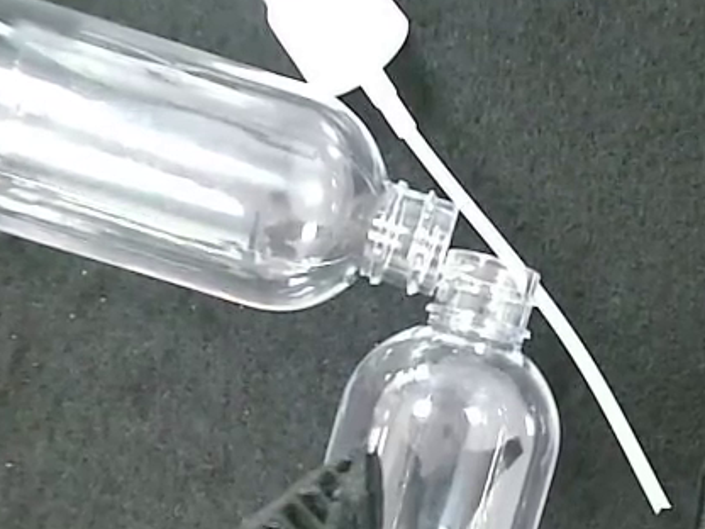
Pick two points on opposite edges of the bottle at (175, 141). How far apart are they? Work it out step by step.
Actual size ≈ 4.2 cm
Edges: (137, 270), (203, 53)
Size in the image = sqrt((203 - 137)^2 + (270 - 53)^2) = 227 px
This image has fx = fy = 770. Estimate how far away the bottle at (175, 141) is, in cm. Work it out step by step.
Depth = focal length * actual size / size in the image = 770 * 4.2 / 227 = 14.2 cm
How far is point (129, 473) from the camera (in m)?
0.169
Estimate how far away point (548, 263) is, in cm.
17.3
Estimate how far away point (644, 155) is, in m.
0.174
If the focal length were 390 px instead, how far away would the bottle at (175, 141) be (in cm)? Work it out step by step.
Depth = focal length * actual size / size in the image = 390 * 4.2 / 227 = 7.2 cm
